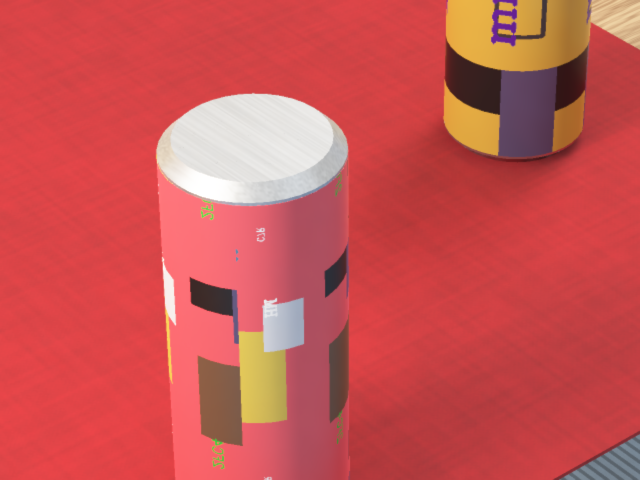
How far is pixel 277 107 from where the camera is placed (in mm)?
667

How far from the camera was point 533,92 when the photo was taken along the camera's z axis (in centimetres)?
86.4

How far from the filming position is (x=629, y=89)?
0.927 metres

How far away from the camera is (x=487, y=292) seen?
32.27 inches

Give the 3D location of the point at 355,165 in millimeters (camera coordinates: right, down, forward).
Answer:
(13, -28, 885)

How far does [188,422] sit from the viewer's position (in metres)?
0.691

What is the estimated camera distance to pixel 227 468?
2.268 ft

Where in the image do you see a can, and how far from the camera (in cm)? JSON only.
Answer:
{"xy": [256, 289], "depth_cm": 65.2}

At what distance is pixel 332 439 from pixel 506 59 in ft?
0.692

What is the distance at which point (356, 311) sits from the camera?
2.662 feet

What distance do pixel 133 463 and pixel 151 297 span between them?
0.087m

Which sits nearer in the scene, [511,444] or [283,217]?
[283,217]

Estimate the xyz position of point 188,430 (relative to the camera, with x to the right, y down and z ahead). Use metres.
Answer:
(-0.038, 0.056, 0.693)

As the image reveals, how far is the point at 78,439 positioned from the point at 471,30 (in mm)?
216

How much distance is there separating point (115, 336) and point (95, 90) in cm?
15.9

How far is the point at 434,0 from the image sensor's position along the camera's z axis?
98.6 centimetres

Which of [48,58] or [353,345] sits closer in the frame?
[353,345]

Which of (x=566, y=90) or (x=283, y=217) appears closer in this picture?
(x=283, y=217)
